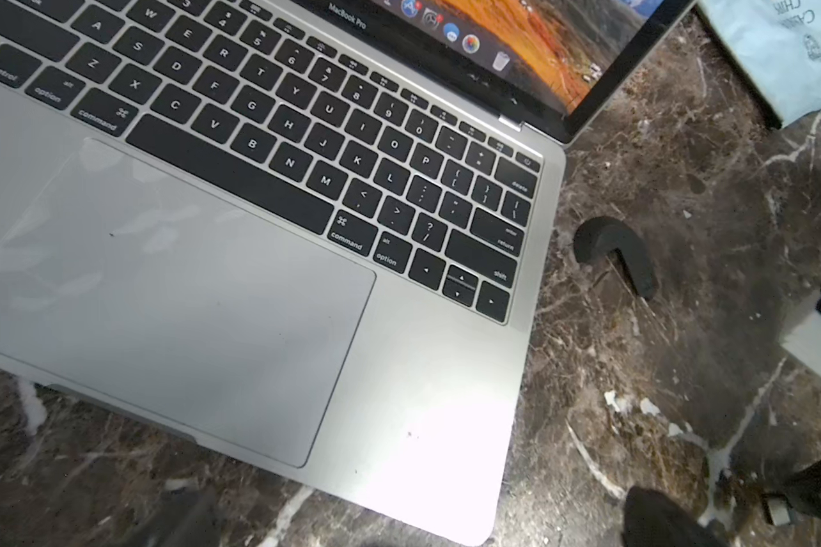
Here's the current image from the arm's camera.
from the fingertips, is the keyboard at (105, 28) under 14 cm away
no

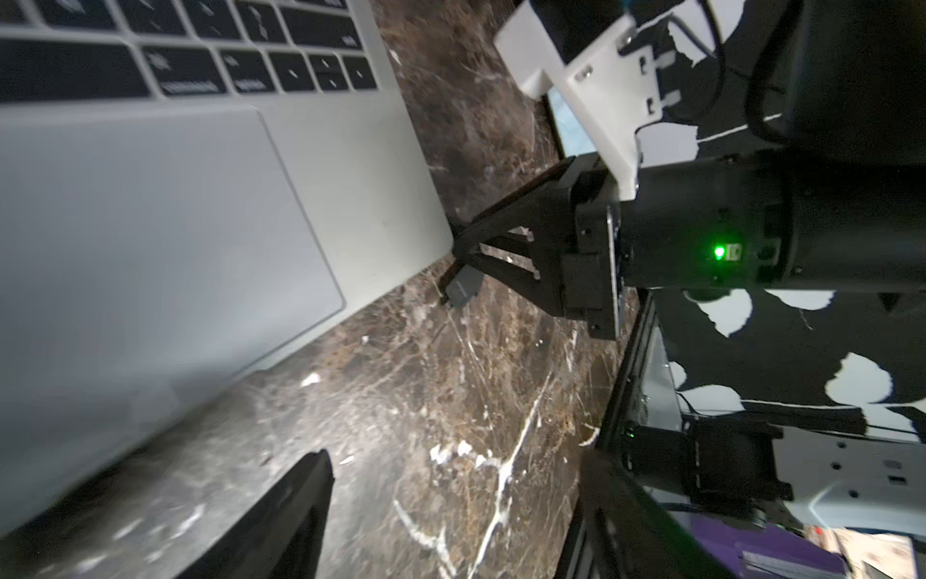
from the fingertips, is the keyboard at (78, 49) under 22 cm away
yes

